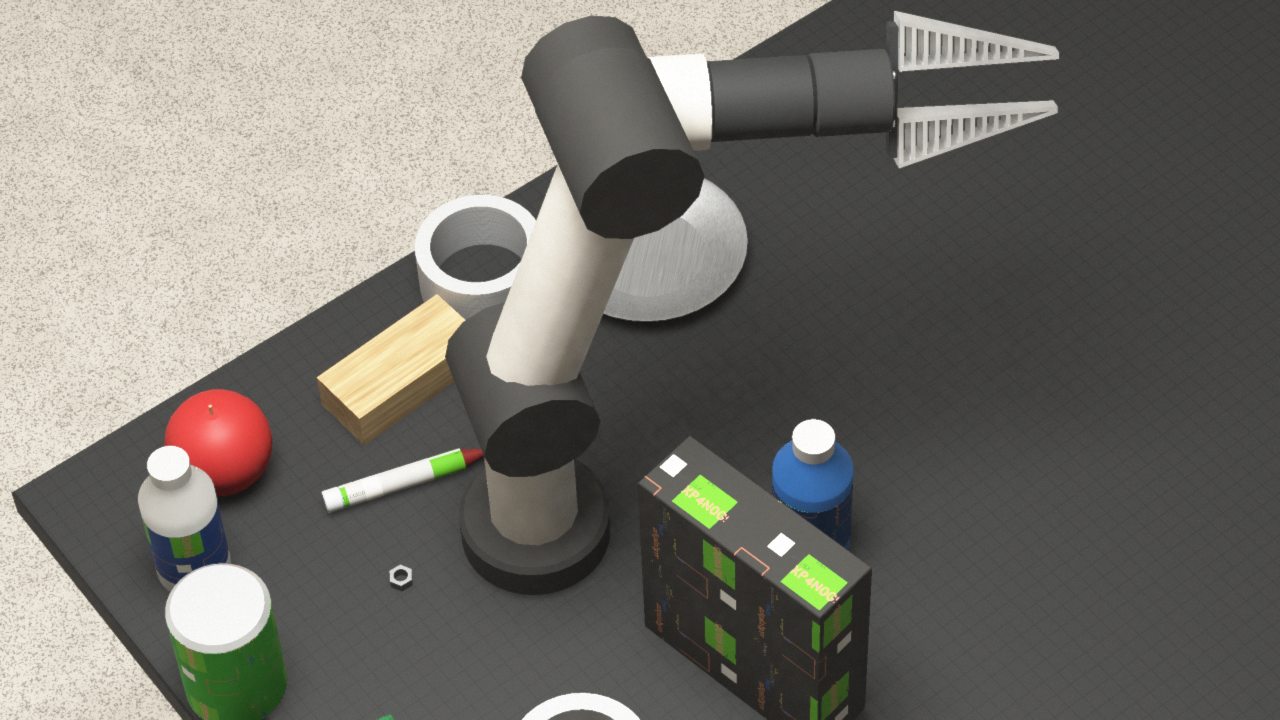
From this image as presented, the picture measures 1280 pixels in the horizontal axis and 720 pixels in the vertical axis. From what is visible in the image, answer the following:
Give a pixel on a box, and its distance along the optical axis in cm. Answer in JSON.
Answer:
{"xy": [752, 590], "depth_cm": 224.6}

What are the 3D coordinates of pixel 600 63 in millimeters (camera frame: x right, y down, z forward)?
(-25, -191, 2132)

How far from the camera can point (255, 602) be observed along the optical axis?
230.9cm

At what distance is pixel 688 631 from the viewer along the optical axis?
2366 mm

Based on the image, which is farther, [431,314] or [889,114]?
[431,314]

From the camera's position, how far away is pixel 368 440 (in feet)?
8.271

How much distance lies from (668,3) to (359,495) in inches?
57.02

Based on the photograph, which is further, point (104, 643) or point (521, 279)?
point (104, 643)

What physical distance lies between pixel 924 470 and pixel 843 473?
139mm

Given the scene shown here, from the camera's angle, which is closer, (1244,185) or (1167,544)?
(1167,544)

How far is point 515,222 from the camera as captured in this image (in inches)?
102.08

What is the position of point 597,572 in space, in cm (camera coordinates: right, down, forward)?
(-3.1, 15.7, 244.6)

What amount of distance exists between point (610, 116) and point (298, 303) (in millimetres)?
1503

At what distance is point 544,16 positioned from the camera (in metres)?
3.803

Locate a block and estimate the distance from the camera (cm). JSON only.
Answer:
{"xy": [392, 371], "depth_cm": 251.8}

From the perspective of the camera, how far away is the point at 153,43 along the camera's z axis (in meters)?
3.795

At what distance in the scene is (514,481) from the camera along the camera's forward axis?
7.730 ft

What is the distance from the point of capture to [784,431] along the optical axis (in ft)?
8.260

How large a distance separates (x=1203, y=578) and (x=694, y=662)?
0.381m
